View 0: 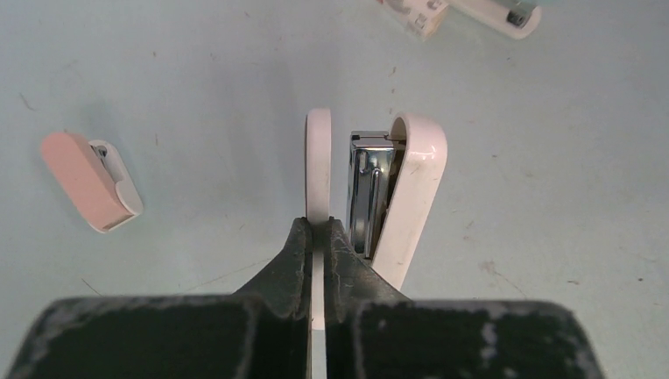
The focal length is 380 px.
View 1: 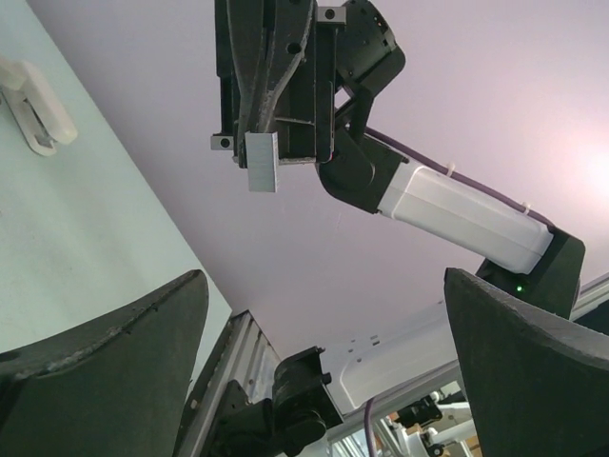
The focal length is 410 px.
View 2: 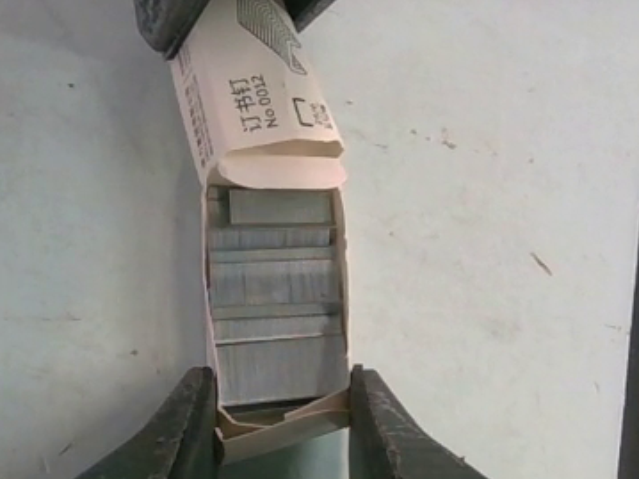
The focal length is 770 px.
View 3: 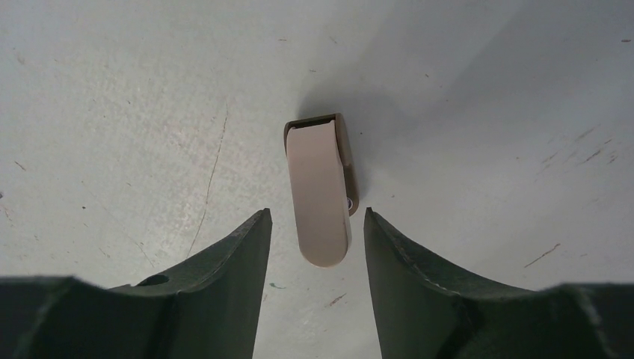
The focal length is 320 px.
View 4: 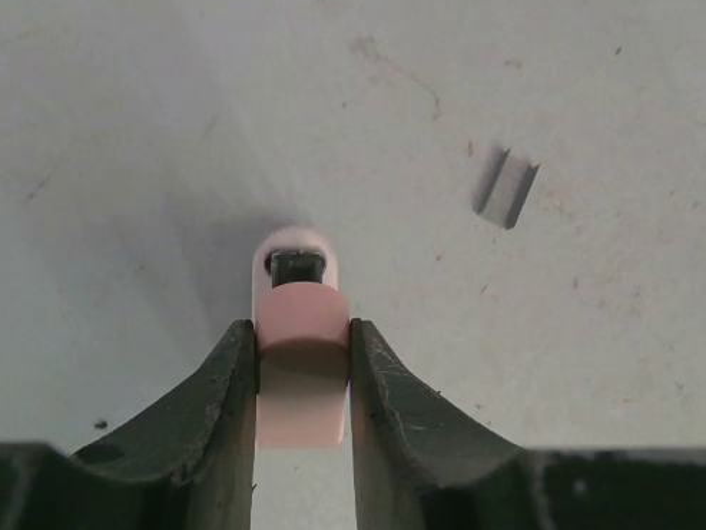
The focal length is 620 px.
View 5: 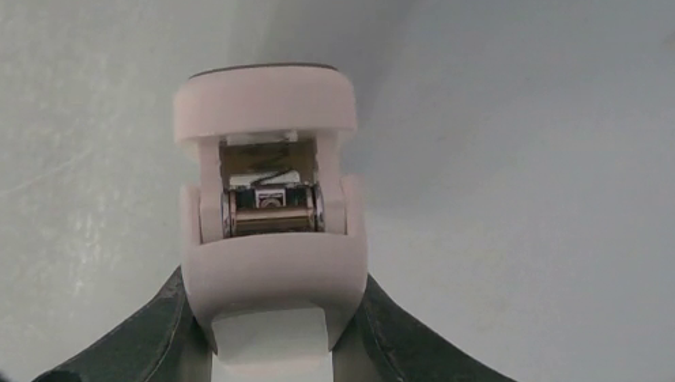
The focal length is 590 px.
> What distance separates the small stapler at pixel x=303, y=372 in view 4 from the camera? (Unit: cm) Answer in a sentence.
Seen from the camera, the small stapler at pixel x=303, y=372 in view 4 lies at a depth of 14.1 centimeters.
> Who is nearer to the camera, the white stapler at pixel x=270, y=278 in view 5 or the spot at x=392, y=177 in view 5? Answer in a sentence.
Of the white stapler at pixel x=270, y=278 in view 5 and the spot at x=392, y=177 in view 5, the one in front from the camera's view is the white stapler at pixel x=270, y=278 in view 5.
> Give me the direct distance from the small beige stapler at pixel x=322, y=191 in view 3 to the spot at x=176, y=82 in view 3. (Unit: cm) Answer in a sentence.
The real-world distance between the small beige stapler at pixel x=322, y=191 in view 3 and the spot at x=176, y=82 in view 3 is approximately 9.7 centimeters.
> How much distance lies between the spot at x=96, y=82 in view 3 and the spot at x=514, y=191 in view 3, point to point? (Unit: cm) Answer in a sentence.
Measured point to point, the spot at x=96, y=82 in view 3 and the spot at x=514, y=191 in view 3 are 23.3 centimeters apart.
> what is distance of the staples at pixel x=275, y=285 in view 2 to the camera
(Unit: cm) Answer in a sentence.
The staples at pixel x=275, y=285 in view 2 sits 15.2 centimeters from the camera.
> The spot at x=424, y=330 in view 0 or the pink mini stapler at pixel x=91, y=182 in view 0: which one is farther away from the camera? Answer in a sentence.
Of the spot at x=424, y=330 in view 0 and the pink mini stapler at pixel x=91, y=182 in view 0, the one sitting further away is the pink mini stapler at pixel x=91, y=182 in view 0.
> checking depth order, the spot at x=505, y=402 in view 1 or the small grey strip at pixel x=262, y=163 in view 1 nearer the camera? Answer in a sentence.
Of the spot at x=505, y=402 in view 1 and the small grey strip at pixel x=262, y=163 in view 1, nearest the camera position is the spot at x=505, y=402 in view 1.
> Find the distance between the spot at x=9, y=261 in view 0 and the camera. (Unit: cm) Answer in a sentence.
Along the camera's viewing axis, the spot at x=9, y=261 in view 0 is 25.6 centimeters out.
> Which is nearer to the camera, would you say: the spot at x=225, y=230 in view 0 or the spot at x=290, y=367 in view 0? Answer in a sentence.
Of the spot at x=290, y=367 in view 0 and the spot at x=225, y=230 in view 0, the one nearer the lens is the spot at x=290, y=367 in view 0.
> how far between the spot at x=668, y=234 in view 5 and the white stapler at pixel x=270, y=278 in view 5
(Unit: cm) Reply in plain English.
Straight-line distance, the spot at x=668, y=234 in view 5 to the white stapler at pixel x=270, y=278 in view 5: 17.7 centimeters.
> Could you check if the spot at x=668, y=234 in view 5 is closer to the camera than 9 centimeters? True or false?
False
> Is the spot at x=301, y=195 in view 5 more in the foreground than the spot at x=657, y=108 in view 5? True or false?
True
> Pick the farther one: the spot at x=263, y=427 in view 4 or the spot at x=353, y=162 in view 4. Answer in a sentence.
Looking at the spot at x=263, y=427 in view 4 and the spot at x=353, y=162 in view 4, the one further back is the spot at x=353, y=162 in view 4.
